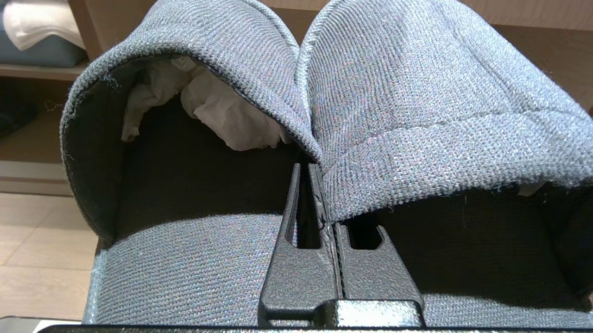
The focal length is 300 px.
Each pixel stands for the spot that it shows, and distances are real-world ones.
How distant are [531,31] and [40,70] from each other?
1.098 meters

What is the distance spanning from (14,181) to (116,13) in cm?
66.2

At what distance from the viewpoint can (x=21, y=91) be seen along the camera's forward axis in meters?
1.165

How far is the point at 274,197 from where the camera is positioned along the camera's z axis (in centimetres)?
16.1

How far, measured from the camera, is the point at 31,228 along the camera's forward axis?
2.823 ft

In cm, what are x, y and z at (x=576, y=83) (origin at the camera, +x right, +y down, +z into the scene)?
(69.2, -20.7, 72.7)

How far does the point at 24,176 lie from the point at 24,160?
0.089m

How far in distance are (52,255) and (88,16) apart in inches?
24.62

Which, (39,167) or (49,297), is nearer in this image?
(49,297)

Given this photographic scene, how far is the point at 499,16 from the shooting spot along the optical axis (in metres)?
0.602

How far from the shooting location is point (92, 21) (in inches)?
24.44

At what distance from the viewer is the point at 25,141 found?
40.62 inches

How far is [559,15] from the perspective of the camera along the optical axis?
599 millimetres

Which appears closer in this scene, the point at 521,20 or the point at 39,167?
the point at 521,20

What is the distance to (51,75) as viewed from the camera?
69.4 cm

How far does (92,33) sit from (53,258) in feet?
1.947

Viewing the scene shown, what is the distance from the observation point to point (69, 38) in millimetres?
681

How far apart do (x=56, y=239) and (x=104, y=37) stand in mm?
583

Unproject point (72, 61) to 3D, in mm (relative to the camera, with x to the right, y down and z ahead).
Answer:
(-536, -255, 712)

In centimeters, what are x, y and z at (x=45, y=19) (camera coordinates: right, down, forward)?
(-55.7, -32.9, 66.1)
